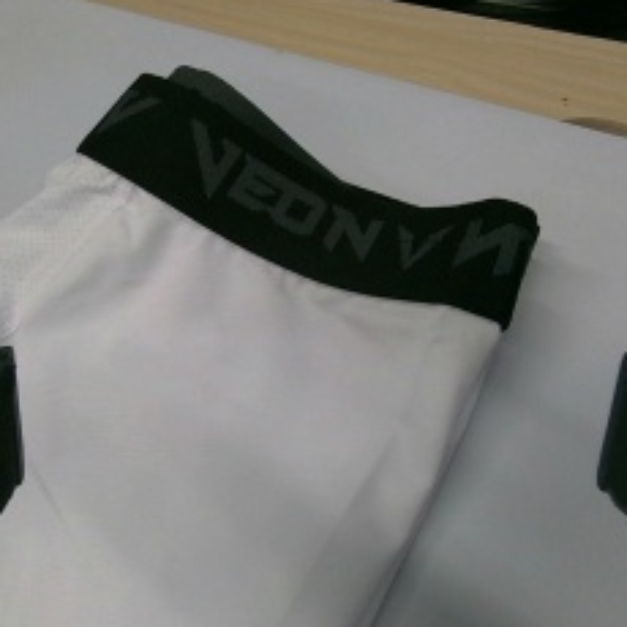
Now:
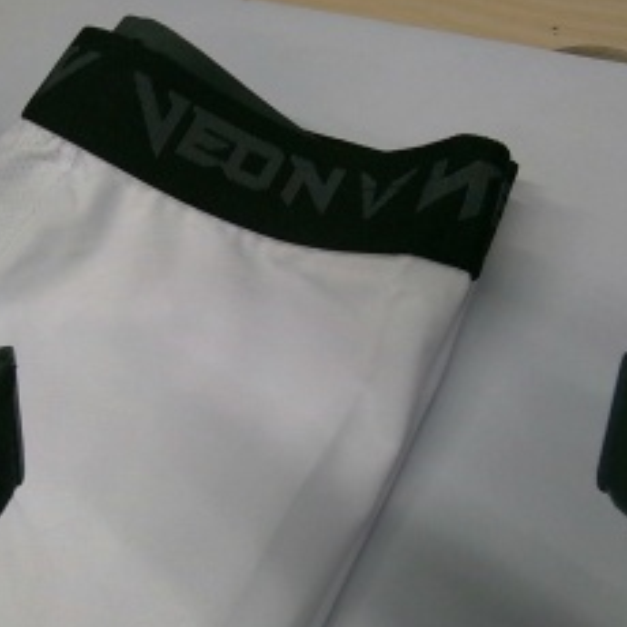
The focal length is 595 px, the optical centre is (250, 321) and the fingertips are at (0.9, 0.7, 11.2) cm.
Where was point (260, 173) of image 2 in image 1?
[304, 219]
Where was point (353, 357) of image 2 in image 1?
[388, 396]
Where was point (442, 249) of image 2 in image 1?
[477, 301]
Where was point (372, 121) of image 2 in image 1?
[403, 177]
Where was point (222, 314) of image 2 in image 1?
[263, 349]
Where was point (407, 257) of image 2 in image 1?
[443, 307]
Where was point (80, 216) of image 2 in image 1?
[132, 249]
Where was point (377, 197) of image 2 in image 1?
[414, 249]
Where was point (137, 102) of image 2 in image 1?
[193, 146]
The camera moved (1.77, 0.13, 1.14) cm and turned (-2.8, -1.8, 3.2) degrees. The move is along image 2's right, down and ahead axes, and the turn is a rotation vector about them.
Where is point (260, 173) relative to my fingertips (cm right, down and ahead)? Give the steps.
In image 1: (304, 219)
Lens distortion: small
With the camera's turn undone = (304, 219) rotated by (2.8, 1.8, -3.2) degrees = (317, 185)
Disparity in x = 317 - 260 = 57 px
Pixels from centre = 317 - 250 = 67 px
Depth = (focal length × move right - pixels from centre × move ahead) / disparity = (595 × 1.77 - 67 × 1.14) / 57 = (1053.15 - 76.38) / 57 = 976.77 / 57 = 17.1 cm
Right of the camera = (x - centre x) × depth / focal length = (260 - 250) × 17.1 / 595 = 0.3 cm
Down from the camera = (y - centre y) × depth / focal length = (173 - 321) × 17.1 / 595 = -4.3 cm
Offset = (right, down, depth) - fingertips = (0.3, -4.3, 17.1) - (0.9, 0.7, 11.2) = (-0.6, -5.0, 5.9) cm
Is that point where the fingertips would close? no
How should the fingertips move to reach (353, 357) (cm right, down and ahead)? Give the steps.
In image 1: (388, 396)
Lens distortion: small
With the camera's turn undone = (388, 396) rotated by (2.8, 1.8, -3.2) degrees = (410, 359)
Disparity in x = 410 - 353 = 57 px
Pixels from centre = 410 - 250 = 160 px
Depth = (focal length × move right - pixels from centre × move ahead) / disparity = (595 × 1.77 - 160 × 1.14) / 57 = (1053.15 - 182.4) / 57 = 870.75 / 57 = 15.3 cm
Right of the camera = (x - centre x) × depth / focal length = (353 - 250) × 15.3 / 595 = 2.6 cm
Down from the camera = (y - centre y) × depth / focal length = (357 - 321) × 15.3 / 595 = 0.9 cm
Offset = (right, down, depth) - fingertips = (2.6, 0.9, 15.3) - (0.9, 0.7, 11.2) = (1.7, 0.2, 4.1) cm
Is that point where the fingertips would close? no
